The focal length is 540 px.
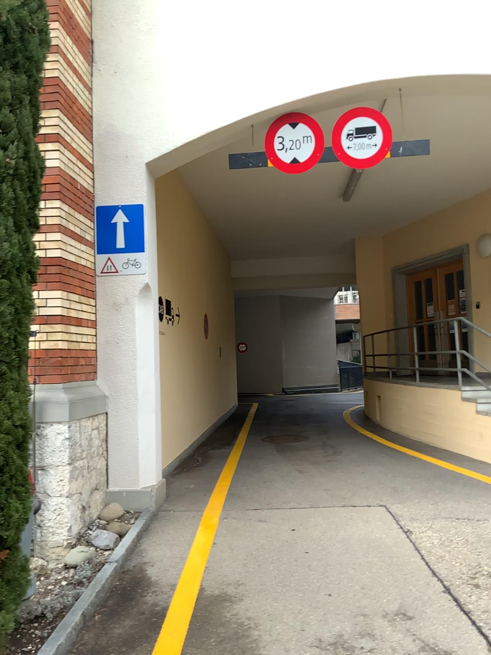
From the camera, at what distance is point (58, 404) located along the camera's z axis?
436 cm

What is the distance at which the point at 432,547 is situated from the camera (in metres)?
4.00

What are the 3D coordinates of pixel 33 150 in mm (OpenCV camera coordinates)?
(-1076, -862, 2762)

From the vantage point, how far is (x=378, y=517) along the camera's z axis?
183 inches

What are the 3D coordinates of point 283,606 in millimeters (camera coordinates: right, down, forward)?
(236, 1715, 3252)

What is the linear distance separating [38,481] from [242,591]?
6.07 feet

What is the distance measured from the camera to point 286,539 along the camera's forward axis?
13.9 ft

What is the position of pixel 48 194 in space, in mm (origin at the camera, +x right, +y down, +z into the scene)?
(-1634, -1050, 4523)

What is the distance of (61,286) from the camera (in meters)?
4.59

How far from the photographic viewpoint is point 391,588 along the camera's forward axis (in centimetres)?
341

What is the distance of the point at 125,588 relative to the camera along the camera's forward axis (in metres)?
3.58

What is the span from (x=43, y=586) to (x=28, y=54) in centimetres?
314

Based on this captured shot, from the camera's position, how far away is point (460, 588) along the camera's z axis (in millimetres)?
3379

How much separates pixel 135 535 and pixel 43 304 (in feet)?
6.68

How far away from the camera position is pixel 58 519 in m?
4.32
